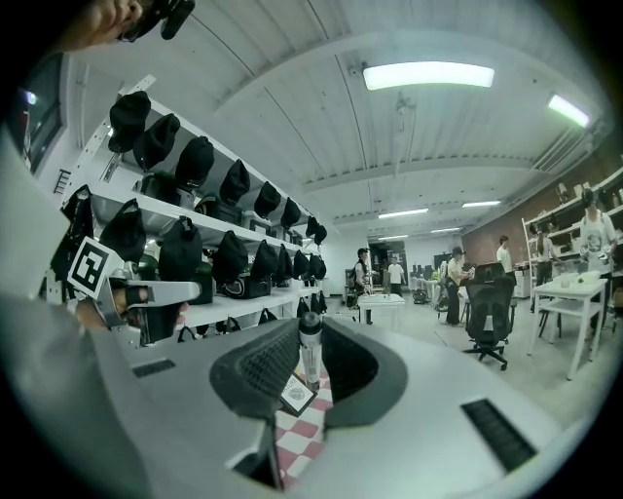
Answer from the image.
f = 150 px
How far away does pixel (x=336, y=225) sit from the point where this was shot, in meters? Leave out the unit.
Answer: 4.342
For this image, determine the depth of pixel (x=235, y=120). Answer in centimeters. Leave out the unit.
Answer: 125.8
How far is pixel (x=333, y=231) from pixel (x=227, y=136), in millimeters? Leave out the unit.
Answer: 3750
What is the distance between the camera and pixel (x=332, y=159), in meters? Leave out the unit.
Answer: 2.050
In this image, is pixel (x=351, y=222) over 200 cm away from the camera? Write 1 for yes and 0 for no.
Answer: 1
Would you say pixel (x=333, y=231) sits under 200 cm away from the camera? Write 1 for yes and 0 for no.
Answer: 0
